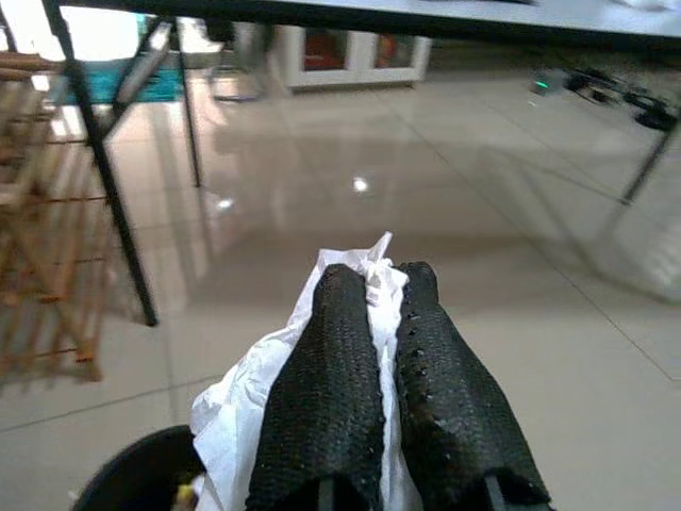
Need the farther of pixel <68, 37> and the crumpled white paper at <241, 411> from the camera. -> pixel <68, 37>
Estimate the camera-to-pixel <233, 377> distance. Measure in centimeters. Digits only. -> 9.1
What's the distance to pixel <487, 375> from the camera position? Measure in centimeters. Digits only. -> 6.4
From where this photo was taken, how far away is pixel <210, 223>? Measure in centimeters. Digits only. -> 124.9
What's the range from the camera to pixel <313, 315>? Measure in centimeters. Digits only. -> 7.3
